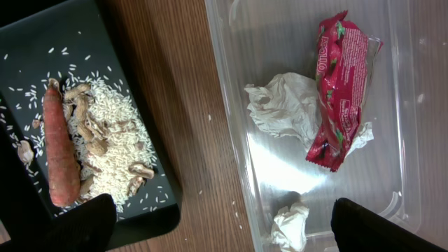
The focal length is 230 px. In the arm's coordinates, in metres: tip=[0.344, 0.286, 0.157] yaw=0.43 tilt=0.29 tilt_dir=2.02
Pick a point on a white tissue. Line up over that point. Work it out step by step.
White tissue: at (288, 236)
Where the gripper would land: (225, 133)
Offset right in the picture: about 0.068 m
Offset up in the picture: about -0.105 m
Picture right, in the arm's axes = (cos(yaw), sin(yaw)) = (cos(0.43), sin(0.43)) = (0.909, 0.417)
Picture up, in the arm's axes = (-sin(yaw), cos(yaw)) = (-0.417, 0.909)
Move = offset right * picture right + offset up * picture up = 0.068 * (0.909, 0.417) + (-0.105) * (-0.417, 0.909) = (0.106, -0.067) m
New position = tip + move = (0.344, 0.286) + (0.106, -0.067) = (0.450, 0.219) m
Length of the move = sqrt(0.106^2 + (-0.067)^2) = 0.125 m
Lined up before the move (within 0.02 m)? 0.125 >= 0.02, so no
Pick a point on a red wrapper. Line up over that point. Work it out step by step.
Red wrapper: at (343, 42)
Where the gripper would land: (225, 133)
Offset right in the picture: about 0.102 m
Offset up in the picture: about 0.090 m
Picture right, in the arm's axes = (cos(yaw), sin(yaw)) = (cos(0.43), sin(0.43)) = (0.909, 0.417)
Picture up, in the arm's axes = (-sin(yaw), cos(yaw)) = (-0.417, 0.909)
Move = offset right * picture right + offset up * picture up = 0.102 * (0.909, 0.417) + 0.090 * (-0.417, 0.909) = (0.055, 0.124) m
New position = tip + move = (0.344, 0.286) + (0.055, 0.124) = (0.399, 0.410) m
Length of the move = sqrt(0.055^2 + 0.124^2) = 0.136 m
Lined up before the move (within 0.02 m)? 0.136 >= 0.02, so no
